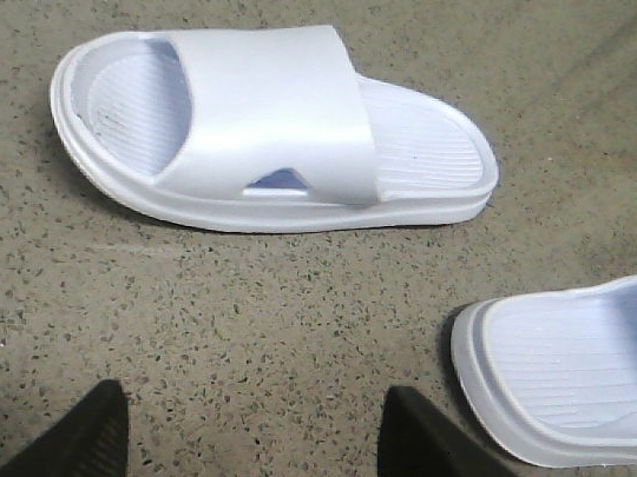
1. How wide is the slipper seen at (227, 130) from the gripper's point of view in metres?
0.090 m.
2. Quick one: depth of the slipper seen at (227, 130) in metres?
0.223 m.
